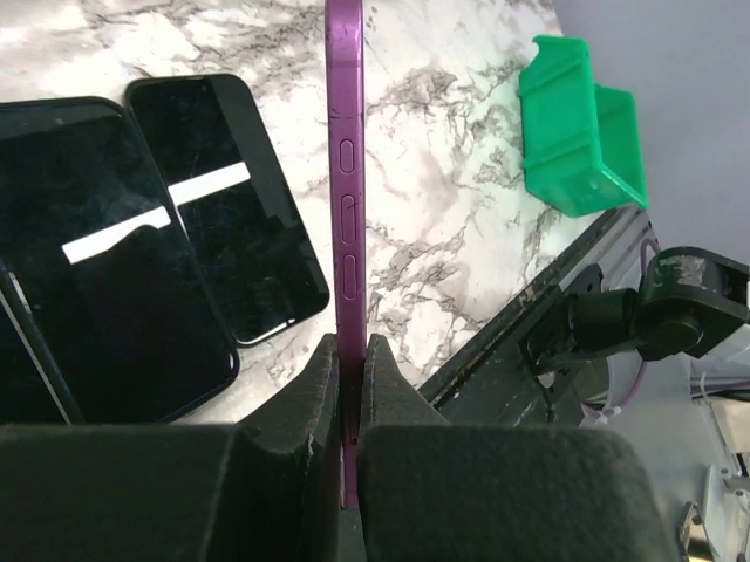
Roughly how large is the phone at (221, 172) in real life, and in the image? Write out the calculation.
True span ≈ 14.5 cm
Endpoints: (178, 77), (290, 324)
Apparent span = sqrt((290 - 178)^2 + (324 - 77)^2) = 271 px
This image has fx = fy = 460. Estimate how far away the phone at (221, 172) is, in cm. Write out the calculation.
Distance = focal length * true span / apparent span = 460 * 14.5 / 271 = 24.6 cm
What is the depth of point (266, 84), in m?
0.29
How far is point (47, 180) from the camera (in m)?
0.19
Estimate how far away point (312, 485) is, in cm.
6.4
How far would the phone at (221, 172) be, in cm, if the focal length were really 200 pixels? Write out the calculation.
Distance = focal length * true span / apparent span = 200 * 14.5 / 271 = 10.7 cm
